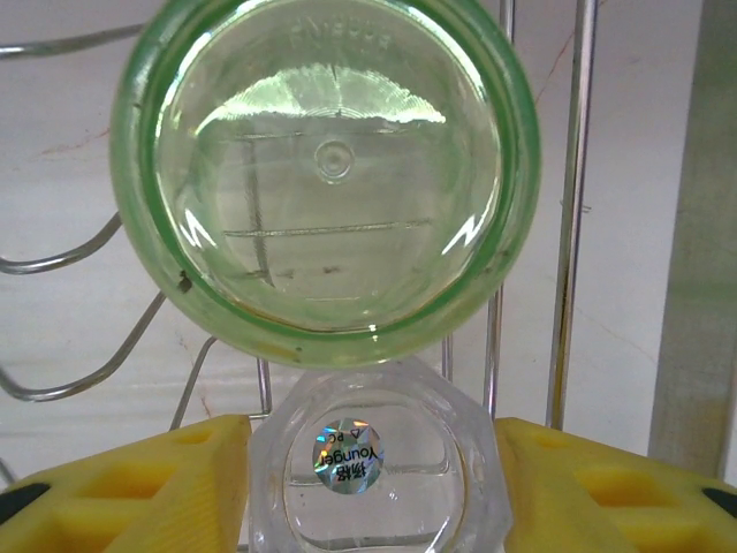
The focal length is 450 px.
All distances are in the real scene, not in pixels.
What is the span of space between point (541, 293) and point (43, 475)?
163 mm

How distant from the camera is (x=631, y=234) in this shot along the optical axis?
0.174 metres

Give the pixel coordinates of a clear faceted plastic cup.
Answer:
(381, 461)

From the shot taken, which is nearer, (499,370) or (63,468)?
(63,468)

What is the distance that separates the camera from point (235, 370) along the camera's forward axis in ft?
0.582

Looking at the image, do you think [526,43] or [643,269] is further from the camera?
[643,269]

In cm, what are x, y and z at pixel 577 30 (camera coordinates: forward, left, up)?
(15.5, -7.3, 8.5)

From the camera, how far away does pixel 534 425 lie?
85 mm

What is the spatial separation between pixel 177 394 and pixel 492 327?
0.127 metres

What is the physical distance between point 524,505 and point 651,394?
15.1cm

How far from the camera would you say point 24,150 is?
153 millimetres

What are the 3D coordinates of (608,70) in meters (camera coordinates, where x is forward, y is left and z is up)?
(0.159, -0.086, 0.073)

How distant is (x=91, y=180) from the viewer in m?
0.157

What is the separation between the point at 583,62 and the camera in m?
0.158

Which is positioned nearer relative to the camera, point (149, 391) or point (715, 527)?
point (715, 527)

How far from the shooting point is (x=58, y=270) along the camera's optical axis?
0.163 m

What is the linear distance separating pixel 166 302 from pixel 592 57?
0.178m

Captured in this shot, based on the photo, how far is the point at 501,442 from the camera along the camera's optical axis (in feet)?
0.285
